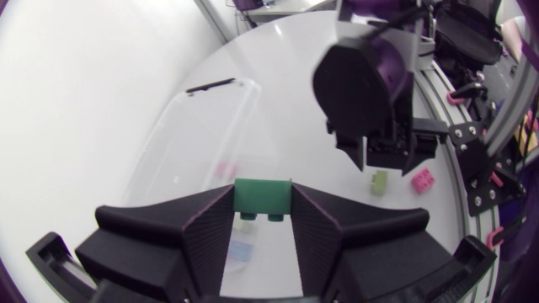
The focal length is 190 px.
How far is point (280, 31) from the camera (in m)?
0.72
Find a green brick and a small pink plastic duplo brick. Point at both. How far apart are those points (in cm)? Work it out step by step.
Green brick: at (263, 196), depth ≈ 9.9 cm
Small pink plastic duplo brick: at (422, 180), depth ≈ 21.0 cm
Gap across the image ≈ 24.7 cm
Depth gap = 21.0 − 9.9 = 11.1 cm
Total distance = √(gap across the image² + depth gap²) = √(24.7² + 11.1²) = 27.1 cm
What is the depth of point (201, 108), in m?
0.33
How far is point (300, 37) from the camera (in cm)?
62.6
